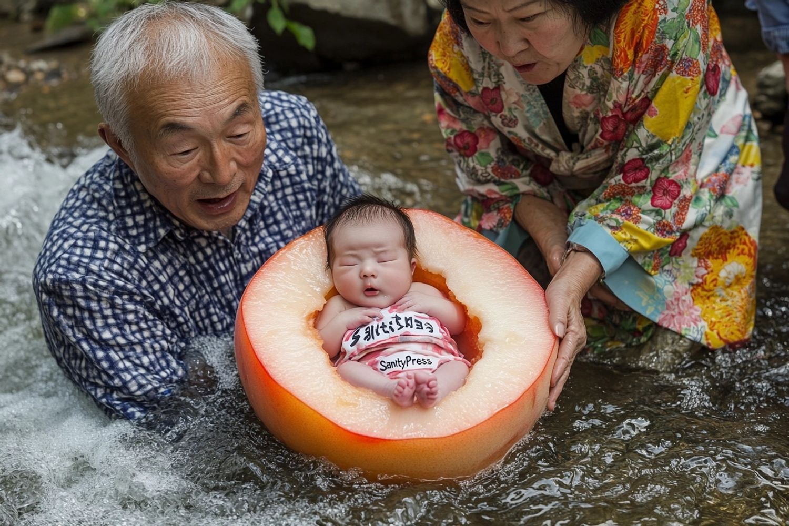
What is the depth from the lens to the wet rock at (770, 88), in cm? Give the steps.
Edges: (778, 60), (768, 120)
Real size across the view ≈ 30.3 cm
Size in pixels = √((778 − 768)² + (120 − 60)²) = 61 px
Focal length ≈ 840 px
Distance = focal length × real size / size in pixels = 840 × 30.3 / 61 = 417.2 cm
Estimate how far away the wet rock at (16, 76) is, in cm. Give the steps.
Edges: (3, 76), (26, 76)
Real size across the view ≈ 15.8 cm
Size in pixels = 26 − 3 = 23 px
Distance = focal length × real size / size in pixels = 840 × 15.8 / 23 = 577.0 cm
